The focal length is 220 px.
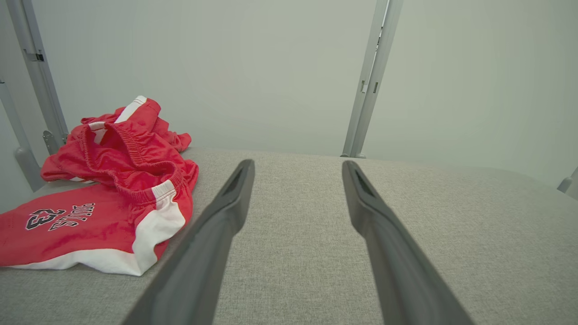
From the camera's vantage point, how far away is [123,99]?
687mm

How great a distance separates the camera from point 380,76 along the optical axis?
2.305 ft

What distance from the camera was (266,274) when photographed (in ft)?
0.731

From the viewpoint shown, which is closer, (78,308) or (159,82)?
(78,308)

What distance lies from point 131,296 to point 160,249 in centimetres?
4.4

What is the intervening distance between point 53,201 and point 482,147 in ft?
3.900

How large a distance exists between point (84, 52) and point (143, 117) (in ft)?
1.629

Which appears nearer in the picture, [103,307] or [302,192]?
[103,307]

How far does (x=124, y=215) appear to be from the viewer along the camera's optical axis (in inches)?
10.23

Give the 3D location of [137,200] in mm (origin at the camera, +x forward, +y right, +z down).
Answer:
(241, -167, 50)

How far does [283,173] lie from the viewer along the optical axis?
0.397 metres

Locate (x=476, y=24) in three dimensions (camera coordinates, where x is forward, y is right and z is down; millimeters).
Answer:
(641, 570, -398)

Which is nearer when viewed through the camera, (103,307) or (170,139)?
(103,307)

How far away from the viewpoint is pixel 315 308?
7.86 inches

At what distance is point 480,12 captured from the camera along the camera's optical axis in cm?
62.6

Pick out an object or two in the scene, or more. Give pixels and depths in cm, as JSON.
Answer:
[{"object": "garment", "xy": [108, 189], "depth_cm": 30.2}]

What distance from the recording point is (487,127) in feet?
2.592

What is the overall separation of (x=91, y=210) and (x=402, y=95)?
822 millimetres
